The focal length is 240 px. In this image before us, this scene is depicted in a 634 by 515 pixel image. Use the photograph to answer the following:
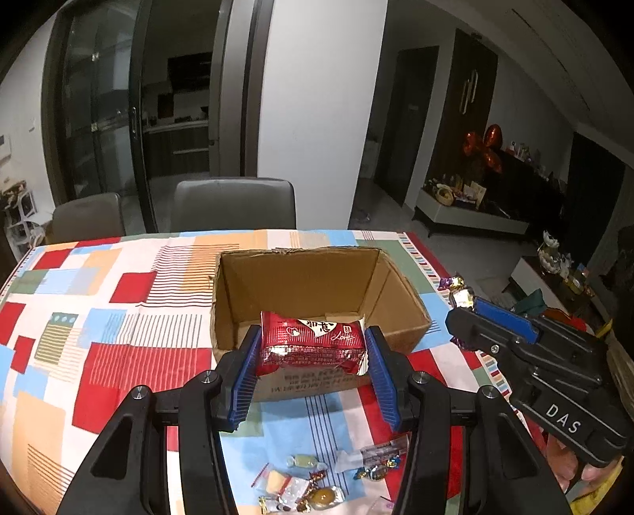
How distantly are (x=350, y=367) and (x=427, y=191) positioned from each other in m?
2.569

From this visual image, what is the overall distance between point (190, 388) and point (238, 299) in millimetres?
292

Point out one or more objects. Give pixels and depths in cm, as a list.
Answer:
- red snack packet (312, 347): 10.1 cm
- counter (119, 317): 35.4 cm
- cardboard box (317, 309): 40.6 cm

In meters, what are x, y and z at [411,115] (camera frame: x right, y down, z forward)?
(1.180, -1.869, 2.352)

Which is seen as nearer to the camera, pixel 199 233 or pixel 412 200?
pixel 199 233

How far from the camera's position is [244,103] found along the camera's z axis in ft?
3.337

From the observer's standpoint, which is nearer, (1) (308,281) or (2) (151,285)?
(1) (308,281)

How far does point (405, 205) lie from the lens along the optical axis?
2.716m

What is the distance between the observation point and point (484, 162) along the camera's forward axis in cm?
199.9

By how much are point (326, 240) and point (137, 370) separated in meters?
0.524

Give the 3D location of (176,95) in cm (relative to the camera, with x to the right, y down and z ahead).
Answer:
(-196.3, -247.4, 239.2)

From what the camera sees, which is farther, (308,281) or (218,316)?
(308,281)

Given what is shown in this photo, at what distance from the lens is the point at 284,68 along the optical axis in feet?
2.963

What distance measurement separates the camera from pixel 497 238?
268.7 cm

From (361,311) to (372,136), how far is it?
343.6cm

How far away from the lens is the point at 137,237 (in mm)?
548

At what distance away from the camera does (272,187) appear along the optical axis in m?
0.660

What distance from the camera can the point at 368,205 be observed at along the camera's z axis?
2.696 metres
